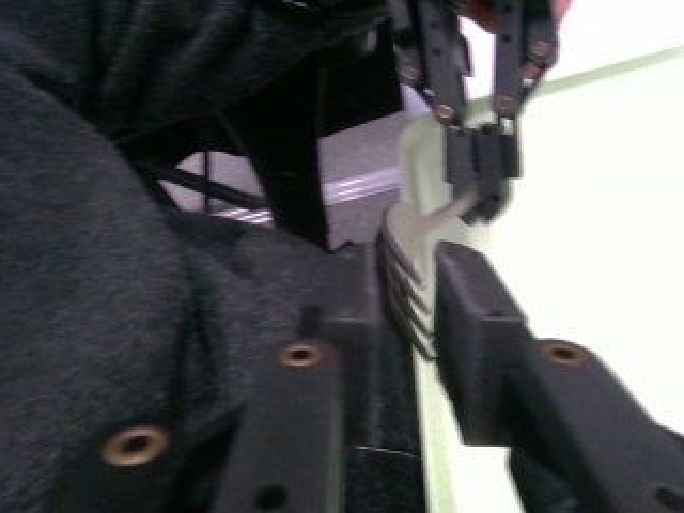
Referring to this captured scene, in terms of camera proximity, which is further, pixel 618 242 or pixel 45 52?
pixel 45 52

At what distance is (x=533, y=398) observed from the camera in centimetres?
6.4

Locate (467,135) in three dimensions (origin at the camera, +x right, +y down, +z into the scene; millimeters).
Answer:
(51, -49, 187)

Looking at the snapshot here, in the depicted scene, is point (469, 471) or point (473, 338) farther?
point (469, 471)

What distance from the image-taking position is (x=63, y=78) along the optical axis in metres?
0.272

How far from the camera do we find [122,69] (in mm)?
294

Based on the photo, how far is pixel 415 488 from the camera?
0.662ft

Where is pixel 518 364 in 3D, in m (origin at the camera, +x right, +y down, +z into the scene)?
(0.028, 0.017, 0.072)

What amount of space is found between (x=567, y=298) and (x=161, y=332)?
0.621 feet

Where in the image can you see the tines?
(398, 266)

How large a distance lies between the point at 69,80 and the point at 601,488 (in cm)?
32.1

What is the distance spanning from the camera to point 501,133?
18.3cm

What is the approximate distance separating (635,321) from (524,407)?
178mm

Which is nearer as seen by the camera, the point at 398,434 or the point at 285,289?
the point at 398,434

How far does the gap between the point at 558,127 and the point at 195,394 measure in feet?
0.919

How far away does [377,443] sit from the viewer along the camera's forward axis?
219mm

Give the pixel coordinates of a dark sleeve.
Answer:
[41, 266]

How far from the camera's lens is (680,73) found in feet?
0.993

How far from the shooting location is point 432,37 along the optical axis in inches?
7.50
